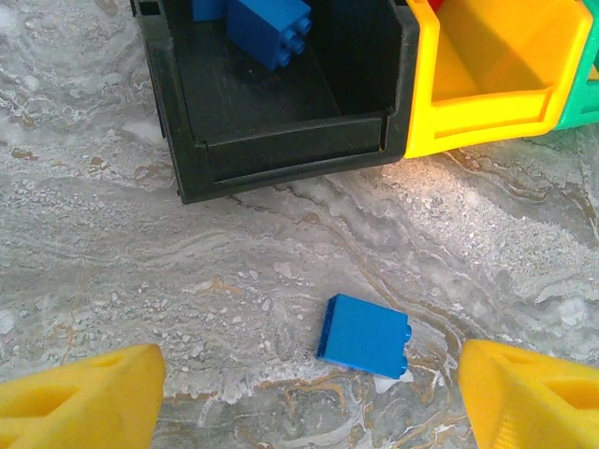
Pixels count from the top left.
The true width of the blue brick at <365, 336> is 0.04 m.
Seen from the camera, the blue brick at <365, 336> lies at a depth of 0.18 m.
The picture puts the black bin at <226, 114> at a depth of 0.22 m.
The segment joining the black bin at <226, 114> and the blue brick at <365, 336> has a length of 0.15 m.
